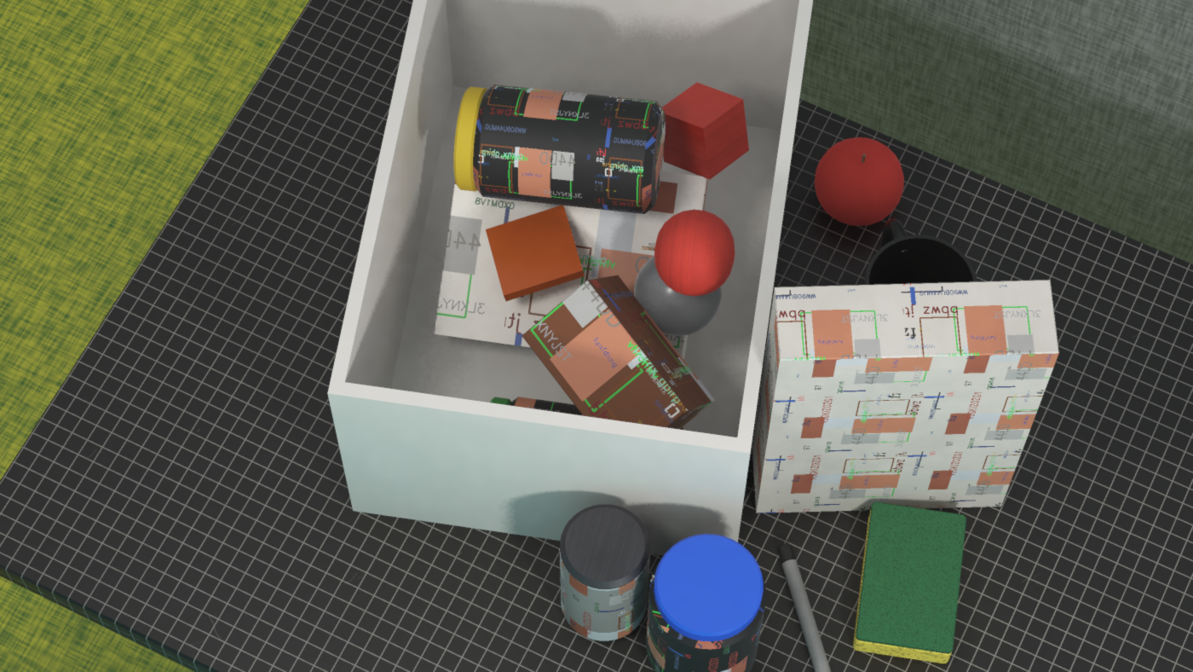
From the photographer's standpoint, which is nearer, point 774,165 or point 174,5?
point 774,165

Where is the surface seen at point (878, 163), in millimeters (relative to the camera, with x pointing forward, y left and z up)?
(2101, -226, 139)

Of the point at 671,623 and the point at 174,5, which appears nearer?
the point at 671,623

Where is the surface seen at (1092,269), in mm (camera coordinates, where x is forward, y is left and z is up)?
(2133, -405, 54)

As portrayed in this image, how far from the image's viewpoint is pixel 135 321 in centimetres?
211.0

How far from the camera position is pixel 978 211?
215.6 cm

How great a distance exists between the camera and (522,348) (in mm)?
2097

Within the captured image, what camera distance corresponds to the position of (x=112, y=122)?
9.781ft

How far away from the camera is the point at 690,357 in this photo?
6.870ft

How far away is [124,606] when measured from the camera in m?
2.004

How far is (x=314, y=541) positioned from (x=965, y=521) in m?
0.503

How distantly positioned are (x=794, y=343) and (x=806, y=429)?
0.120 m

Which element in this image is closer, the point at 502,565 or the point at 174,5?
the point at 502,565

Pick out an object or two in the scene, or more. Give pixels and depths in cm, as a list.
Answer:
- box [899,393]: 184.3 cm
- tile [534,252]: 200.8 cm

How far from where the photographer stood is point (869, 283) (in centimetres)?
203.8

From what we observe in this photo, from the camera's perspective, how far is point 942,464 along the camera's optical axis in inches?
77.21

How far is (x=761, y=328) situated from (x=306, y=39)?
57.1 cm

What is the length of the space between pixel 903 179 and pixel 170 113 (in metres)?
1.141
